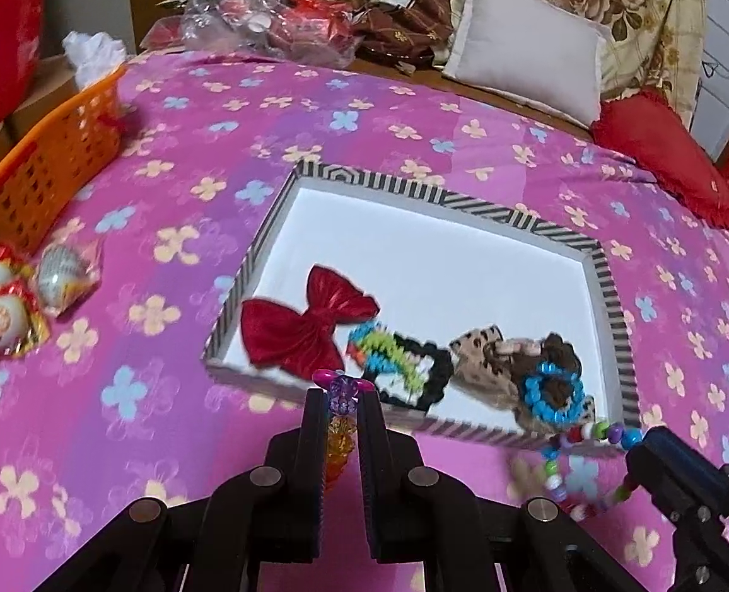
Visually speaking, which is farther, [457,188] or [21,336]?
[457,188]

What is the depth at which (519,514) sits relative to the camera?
0.069 meters

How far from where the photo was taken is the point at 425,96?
0.598m

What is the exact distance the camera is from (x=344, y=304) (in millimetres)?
286

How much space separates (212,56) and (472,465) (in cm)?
75.9

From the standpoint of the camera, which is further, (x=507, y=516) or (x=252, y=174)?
(x=252, y=174)

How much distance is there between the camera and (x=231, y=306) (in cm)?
26.0

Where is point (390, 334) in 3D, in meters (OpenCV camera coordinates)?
(0.018, 0.027, 0.272)

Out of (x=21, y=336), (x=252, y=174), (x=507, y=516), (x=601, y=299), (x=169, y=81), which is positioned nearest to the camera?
(x=507, y=516)

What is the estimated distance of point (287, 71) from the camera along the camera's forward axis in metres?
0.602

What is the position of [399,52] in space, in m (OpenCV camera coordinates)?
(0.084, -0.531, 0.729)

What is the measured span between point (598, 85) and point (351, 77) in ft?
2.138

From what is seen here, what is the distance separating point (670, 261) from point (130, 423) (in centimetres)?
66.7

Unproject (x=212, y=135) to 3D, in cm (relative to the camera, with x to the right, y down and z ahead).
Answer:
(-18.9, -20.6, 43.7)

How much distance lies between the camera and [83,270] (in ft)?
0.879

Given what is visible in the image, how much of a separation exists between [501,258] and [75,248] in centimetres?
40.9

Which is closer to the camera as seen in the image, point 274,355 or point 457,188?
point 274,355

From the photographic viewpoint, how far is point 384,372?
0.264m

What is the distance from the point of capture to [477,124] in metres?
0.549

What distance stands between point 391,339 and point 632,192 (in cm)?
56.3

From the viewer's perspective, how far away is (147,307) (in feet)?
0.917

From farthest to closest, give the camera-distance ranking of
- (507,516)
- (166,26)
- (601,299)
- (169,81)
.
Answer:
(166,26)
(169,81)
(601,299)
(507,516)

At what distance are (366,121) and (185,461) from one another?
464mm
